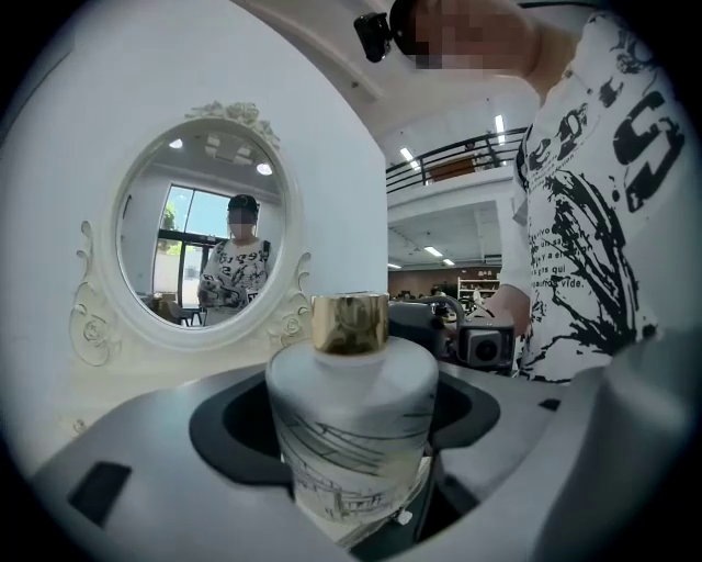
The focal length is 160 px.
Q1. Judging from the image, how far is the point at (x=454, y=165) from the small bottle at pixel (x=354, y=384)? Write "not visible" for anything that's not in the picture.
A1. Roughly 390.7cm

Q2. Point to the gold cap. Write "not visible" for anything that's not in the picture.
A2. (x=349, y=322)

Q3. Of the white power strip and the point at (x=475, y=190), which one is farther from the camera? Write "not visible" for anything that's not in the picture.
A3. not visible

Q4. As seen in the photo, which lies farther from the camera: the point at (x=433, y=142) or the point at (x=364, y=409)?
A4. The point at (x=433, y=142)

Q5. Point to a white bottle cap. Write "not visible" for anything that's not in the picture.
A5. not visible

